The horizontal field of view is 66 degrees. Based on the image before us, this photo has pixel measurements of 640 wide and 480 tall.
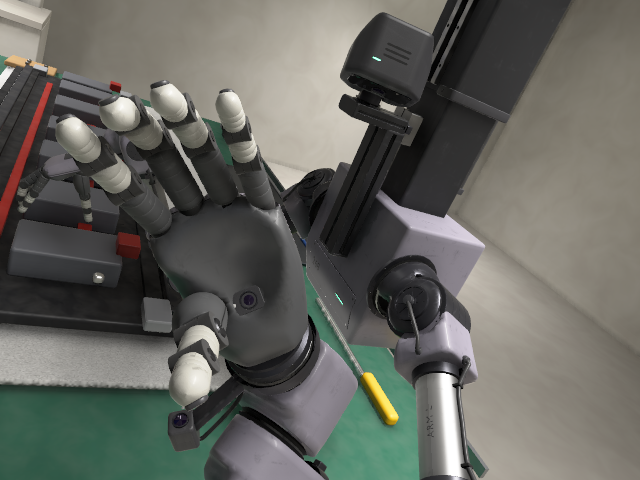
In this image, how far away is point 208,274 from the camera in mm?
291

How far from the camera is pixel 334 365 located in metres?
0.362

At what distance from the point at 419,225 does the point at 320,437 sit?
0.480 m

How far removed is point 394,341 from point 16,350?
0.705 metres

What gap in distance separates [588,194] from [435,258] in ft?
18.894

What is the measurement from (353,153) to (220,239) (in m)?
6.182

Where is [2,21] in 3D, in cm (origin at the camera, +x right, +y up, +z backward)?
(-210.8, 145.1, -328.3)

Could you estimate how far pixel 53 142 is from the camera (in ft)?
5.152

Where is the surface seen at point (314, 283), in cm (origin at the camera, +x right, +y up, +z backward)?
(-1.1, -8.9, -101.2)

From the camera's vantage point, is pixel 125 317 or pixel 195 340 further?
pixel 125 317

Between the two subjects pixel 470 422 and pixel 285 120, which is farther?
pixel 285 120

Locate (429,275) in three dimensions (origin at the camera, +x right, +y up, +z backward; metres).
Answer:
(0.171, -0.055, -0.771)

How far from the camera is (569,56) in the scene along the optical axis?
6.297m

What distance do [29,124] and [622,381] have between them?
15.267 ft

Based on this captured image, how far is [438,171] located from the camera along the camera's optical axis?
2.739 feet

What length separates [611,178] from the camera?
5.534 meters

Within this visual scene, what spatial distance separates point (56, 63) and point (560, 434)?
520.1 centimetres

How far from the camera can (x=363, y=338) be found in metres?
0.869

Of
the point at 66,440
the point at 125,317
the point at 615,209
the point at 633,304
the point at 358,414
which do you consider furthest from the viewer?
the point at 615,209

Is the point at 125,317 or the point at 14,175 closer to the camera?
the point at 125,317

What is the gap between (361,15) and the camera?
5.517 m

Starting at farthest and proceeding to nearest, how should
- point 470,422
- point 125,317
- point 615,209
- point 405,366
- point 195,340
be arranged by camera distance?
point 615,209, point 470,422, point 125,317, point 405,366, point 195,340

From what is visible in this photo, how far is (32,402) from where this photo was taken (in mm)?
867
